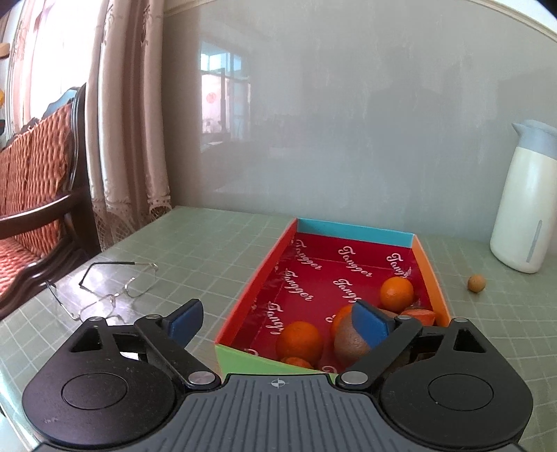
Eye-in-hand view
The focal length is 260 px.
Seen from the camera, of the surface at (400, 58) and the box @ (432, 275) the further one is the surface at (400, 58).
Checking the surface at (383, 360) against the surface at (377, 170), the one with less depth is the surface at (383, 360).
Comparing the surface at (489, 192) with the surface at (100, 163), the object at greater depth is the surface at (100, 163).
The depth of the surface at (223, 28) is forty-three centimetres.
